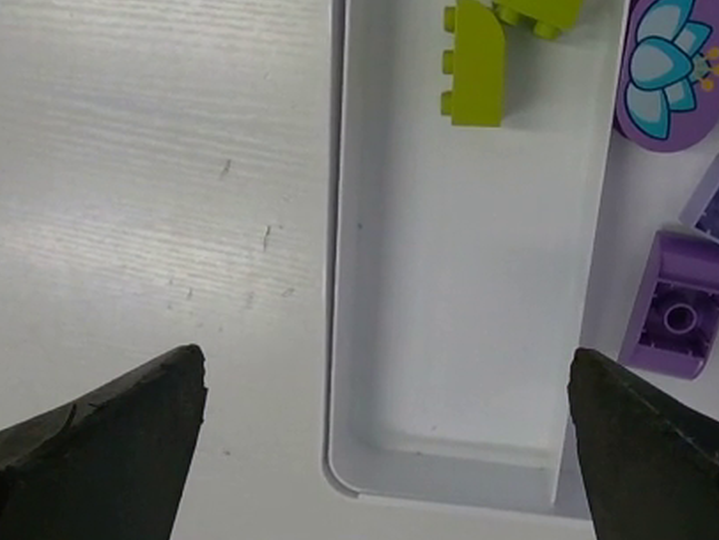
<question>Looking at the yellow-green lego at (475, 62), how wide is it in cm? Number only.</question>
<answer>2.3</answer>
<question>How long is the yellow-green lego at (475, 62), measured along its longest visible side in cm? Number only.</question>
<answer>4.5</answer>
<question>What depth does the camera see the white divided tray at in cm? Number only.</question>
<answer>31.5</answer>
